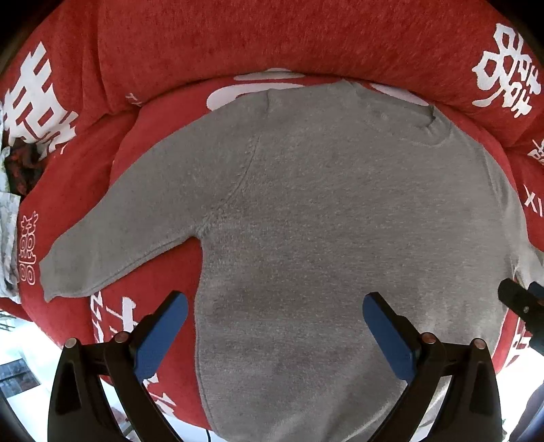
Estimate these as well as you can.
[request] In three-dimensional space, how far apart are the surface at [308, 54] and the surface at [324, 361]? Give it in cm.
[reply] 31.9
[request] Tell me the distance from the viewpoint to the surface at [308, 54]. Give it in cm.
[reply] 17.7
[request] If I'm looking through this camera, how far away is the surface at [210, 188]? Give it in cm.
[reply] 18.9
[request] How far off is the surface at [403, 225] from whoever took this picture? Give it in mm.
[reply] 172
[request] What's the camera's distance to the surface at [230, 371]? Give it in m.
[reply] 0.158
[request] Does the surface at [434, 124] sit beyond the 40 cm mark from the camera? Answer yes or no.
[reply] No
